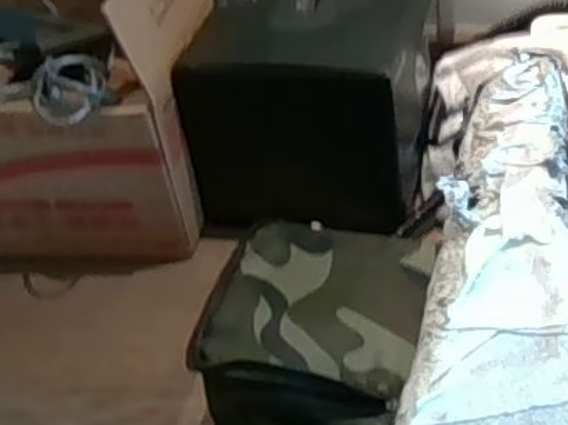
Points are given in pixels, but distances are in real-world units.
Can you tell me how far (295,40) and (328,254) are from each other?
29.3 centimetres

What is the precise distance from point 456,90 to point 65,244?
0.53 metres

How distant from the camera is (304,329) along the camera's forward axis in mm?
814

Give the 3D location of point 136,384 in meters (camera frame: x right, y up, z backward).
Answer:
(-0.151, -0.185, -1.038)

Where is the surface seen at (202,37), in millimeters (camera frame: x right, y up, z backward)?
(-91, 205, -1077)

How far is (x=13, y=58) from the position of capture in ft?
3.60

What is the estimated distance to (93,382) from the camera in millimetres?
1050

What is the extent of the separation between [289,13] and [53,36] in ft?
0.88

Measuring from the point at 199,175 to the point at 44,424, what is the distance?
0.33 meters

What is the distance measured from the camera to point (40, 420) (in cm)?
102.4

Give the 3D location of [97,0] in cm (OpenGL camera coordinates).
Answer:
(-23.7, 28.0, -123.1)

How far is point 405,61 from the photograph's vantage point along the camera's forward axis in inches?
40.61

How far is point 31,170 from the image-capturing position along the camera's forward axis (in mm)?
1107

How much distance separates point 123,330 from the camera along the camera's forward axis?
1.10 m

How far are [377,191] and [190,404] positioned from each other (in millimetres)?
321

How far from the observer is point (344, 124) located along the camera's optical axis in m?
1.03

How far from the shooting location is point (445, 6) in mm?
1344

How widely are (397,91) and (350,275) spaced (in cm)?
26.1
